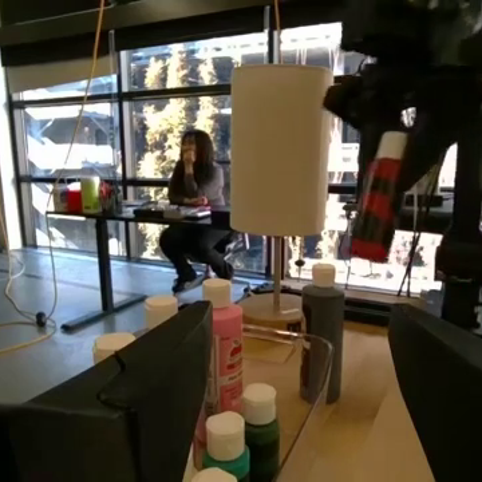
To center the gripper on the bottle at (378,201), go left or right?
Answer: Right
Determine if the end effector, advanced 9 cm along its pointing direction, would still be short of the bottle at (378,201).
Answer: Yes
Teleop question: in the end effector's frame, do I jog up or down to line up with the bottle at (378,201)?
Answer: Down
